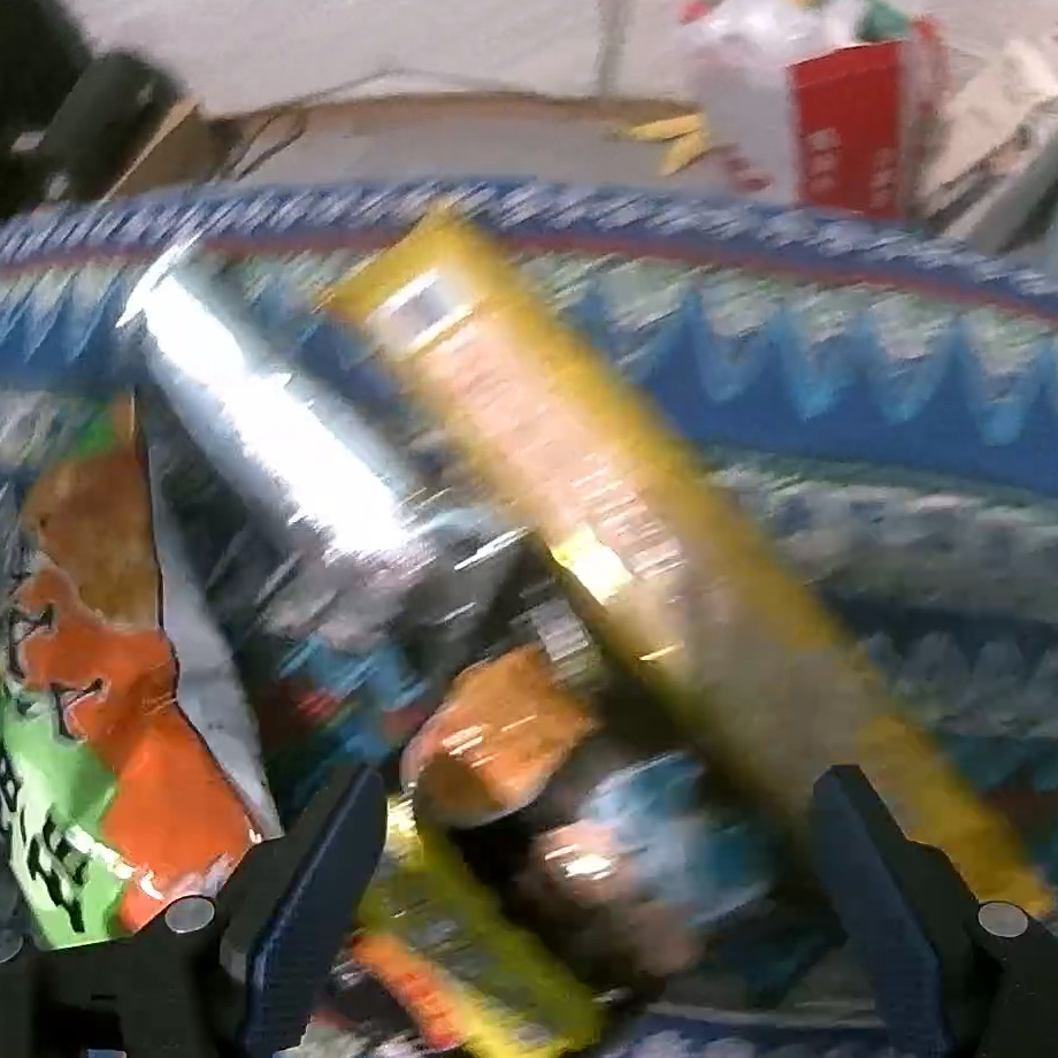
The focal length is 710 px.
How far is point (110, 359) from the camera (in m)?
0.18
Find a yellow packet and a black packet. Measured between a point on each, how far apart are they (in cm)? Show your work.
Yellow packet: pixel (629, 539), depth ~ 13.1 cm
Black packet: pixel (538, 886), depth ~ 12.4 cm
Gap in the image plane ~ 6.6 cm
Depth gap = 13.1 - 12.4 = 0.7 cm
Distance = sqrt(gap in the image plane**2 + depth gap**2) = sqrt(6.6**2 + 0.7**2) = 6.6 cm
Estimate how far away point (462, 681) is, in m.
0.14
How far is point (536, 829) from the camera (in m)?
0.13
